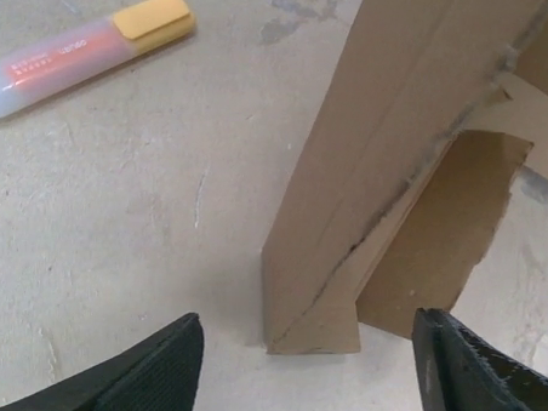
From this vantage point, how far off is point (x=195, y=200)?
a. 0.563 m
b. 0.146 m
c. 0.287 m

c. 0.287 m

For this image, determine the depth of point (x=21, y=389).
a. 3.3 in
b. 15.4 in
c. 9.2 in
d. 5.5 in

c. 9.2 in

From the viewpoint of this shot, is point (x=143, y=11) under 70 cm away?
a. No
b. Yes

b. Yes

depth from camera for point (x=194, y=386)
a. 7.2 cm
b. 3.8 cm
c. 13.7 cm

c. 13.7 cm

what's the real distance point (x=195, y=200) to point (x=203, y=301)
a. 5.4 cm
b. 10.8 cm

a. 5.4 cm

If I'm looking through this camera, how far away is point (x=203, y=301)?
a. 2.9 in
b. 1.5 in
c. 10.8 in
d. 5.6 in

c. 10.8 in

